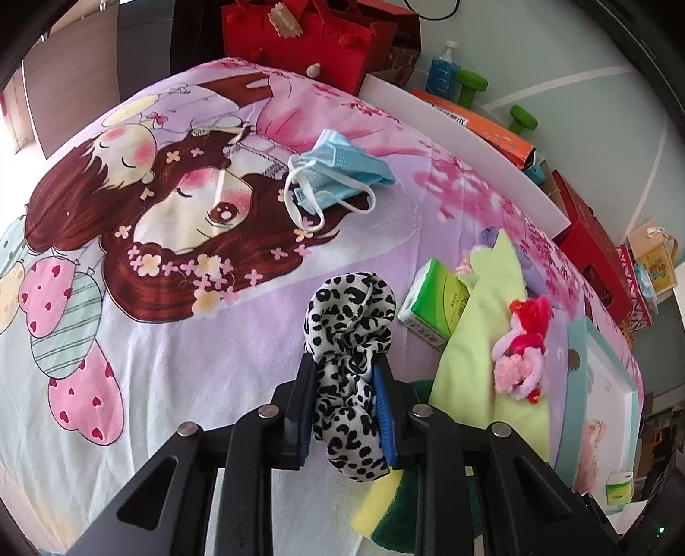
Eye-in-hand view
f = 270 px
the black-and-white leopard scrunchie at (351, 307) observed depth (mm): 118
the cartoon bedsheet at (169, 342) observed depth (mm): 117
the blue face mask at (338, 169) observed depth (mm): 178
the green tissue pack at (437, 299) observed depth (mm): 155
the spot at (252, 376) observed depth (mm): 123
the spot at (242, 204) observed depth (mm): 172
